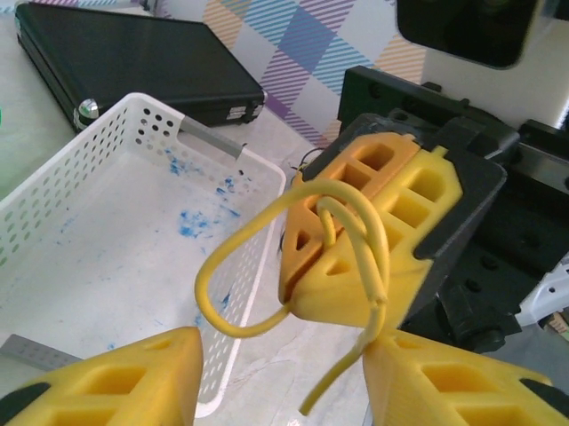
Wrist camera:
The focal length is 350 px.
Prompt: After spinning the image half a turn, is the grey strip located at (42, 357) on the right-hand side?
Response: Yes

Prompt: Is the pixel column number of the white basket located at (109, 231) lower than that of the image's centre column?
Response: Yes

